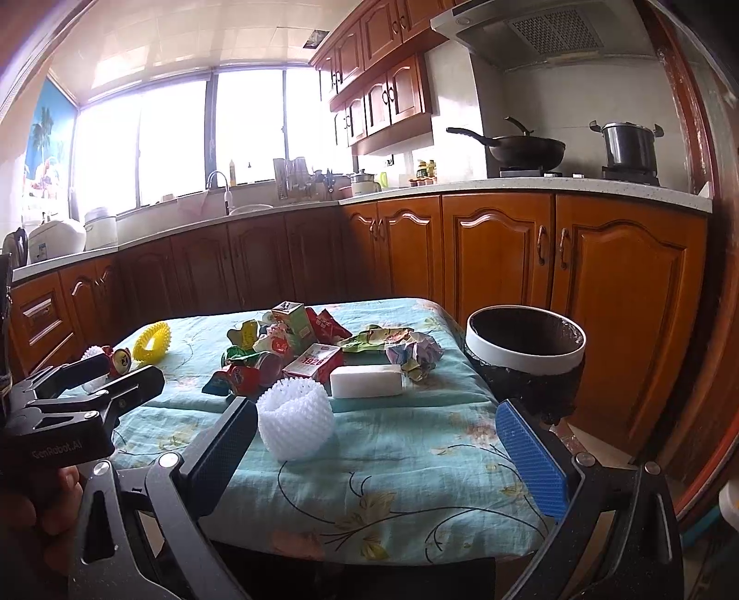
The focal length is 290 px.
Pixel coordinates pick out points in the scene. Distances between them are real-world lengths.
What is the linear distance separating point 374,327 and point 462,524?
326 millimetres

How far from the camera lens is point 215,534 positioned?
0.175 meters

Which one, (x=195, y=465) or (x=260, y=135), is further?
(x=260, y=135)

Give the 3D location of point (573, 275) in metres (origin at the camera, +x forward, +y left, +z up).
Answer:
(0.641, -0.544, 0.110)

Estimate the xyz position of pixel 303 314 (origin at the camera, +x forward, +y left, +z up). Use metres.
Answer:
(0.427, 0.110, 0.002)

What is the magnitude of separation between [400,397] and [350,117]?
7.258 feet

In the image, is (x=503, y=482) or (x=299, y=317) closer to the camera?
(x=503, y=482)

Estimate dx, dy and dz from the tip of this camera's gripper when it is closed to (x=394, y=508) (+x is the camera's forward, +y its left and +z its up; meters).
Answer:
(0.065, -0.015, -0.121)

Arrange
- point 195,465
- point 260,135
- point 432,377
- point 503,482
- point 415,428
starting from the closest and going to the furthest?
point 195,465 → point 503,482 → point 415,428 → point 432,377 → point 260,135

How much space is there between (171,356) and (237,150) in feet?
6.847

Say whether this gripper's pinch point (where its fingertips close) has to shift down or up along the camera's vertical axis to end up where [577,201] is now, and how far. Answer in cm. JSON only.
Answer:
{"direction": "up", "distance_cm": 33.3}

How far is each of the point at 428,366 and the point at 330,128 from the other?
244.8cm

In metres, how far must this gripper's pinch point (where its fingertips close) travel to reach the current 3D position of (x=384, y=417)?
0.176

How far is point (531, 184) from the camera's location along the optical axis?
648 mm

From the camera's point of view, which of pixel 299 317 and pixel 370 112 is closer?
pixel 299 317

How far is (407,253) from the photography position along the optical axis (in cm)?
125.7

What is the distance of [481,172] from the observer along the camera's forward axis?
1.106 metres

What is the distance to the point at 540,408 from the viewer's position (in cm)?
32.5

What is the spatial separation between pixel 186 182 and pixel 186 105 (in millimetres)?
738

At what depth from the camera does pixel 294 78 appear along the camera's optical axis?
1.823 m

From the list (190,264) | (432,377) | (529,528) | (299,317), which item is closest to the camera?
(529,528)

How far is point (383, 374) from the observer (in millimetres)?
308

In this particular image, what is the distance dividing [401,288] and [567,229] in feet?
2.827

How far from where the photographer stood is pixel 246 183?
1.827m

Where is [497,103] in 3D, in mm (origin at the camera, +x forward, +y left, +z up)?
(1003, -592, 1030)

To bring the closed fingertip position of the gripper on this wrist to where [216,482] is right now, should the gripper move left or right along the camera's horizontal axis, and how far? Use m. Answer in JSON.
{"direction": "left", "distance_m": 0.052}

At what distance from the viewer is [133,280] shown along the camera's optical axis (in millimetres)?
1180
